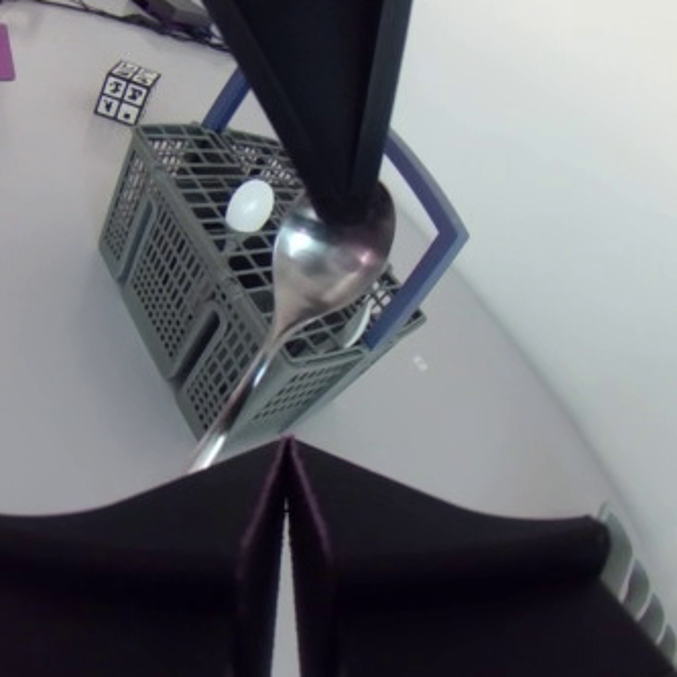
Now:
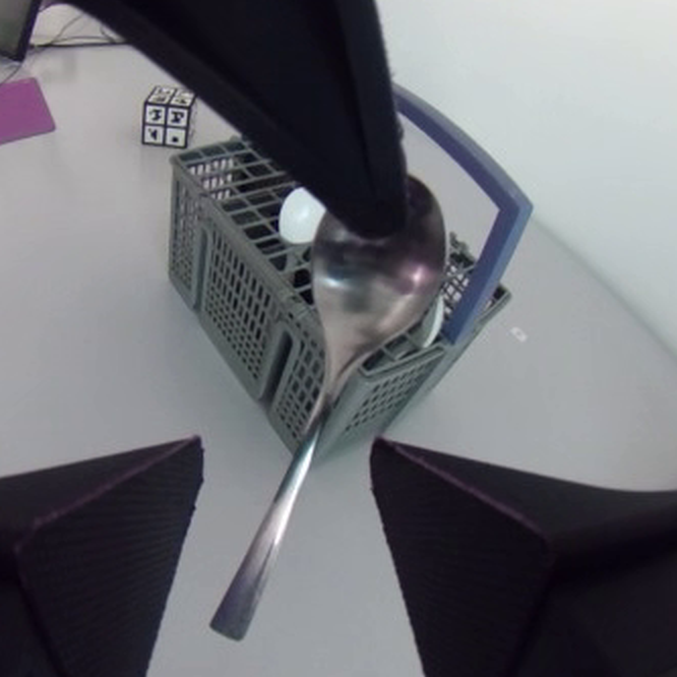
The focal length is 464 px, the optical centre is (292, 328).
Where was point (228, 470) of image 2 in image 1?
[133, 446]
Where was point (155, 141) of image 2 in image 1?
[107, 113]
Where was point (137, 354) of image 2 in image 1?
[56, 315]
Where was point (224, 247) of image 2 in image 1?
[168, 222]
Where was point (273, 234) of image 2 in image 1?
[218, 218]
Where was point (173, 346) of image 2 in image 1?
[93, 314]
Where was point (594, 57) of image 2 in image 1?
[542, 123]
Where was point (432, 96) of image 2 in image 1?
hidden
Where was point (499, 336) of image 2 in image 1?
[401, 361]
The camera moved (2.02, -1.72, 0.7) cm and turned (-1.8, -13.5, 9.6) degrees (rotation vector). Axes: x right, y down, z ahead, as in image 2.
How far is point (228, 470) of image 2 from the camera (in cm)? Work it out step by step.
Match in image 1: (133, 446)
Lens distortion: too large to triangulate
Depth by eye ≈ 29.7 cm
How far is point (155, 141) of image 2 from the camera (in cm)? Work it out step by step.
Match in image 1: (107, 113)
Lens distortion: too large to triangulate
Depth by eye ≈ 53.3 cm
